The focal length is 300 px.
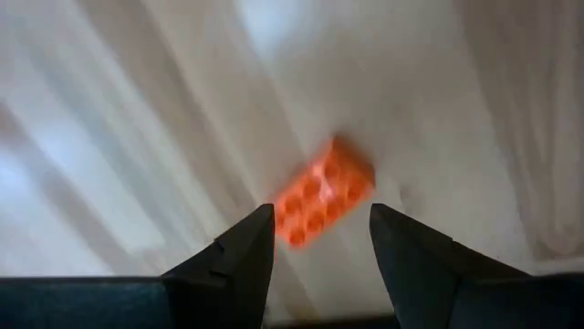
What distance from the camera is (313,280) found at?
22.6 centimetres

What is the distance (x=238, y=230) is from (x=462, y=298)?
55 millimetres

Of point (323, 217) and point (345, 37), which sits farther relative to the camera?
point (323, 217)

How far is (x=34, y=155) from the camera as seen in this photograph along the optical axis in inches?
8.20

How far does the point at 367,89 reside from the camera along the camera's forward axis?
0.484ft

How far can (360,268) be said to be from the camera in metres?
0.211

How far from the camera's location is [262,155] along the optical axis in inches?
6.98

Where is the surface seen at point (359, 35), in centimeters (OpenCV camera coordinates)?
(3.0, -6.1, 13.6)

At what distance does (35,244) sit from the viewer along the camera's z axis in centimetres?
26.3

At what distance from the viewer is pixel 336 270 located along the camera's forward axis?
216 mm

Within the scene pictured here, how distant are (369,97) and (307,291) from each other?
0.161 metres

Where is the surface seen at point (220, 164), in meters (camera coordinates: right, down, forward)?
(-0.047, -0.001, 0.185)

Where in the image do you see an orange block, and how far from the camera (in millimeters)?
[325, 191], 164 millimeters

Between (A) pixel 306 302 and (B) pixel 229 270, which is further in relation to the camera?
(A) pixel 306 302

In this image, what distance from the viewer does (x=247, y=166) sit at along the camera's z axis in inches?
7.20

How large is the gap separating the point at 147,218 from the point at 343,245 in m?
0.146

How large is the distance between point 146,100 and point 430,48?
0.504ft

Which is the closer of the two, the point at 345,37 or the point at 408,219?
the point at 408,219
